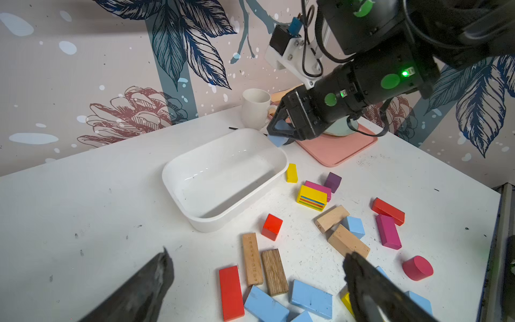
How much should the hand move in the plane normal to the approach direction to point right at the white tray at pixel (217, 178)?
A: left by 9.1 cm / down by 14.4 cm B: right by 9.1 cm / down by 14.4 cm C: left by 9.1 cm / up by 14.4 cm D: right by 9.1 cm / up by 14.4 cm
A

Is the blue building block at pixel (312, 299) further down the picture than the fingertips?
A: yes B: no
A

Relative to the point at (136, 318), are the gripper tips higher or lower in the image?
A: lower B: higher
B

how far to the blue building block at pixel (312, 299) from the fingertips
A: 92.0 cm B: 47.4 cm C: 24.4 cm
C

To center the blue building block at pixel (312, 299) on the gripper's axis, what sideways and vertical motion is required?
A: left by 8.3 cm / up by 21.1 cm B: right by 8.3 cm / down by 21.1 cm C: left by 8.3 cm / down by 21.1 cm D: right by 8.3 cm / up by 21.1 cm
B

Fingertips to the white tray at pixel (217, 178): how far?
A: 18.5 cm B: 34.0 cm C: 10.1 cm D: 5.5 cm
B

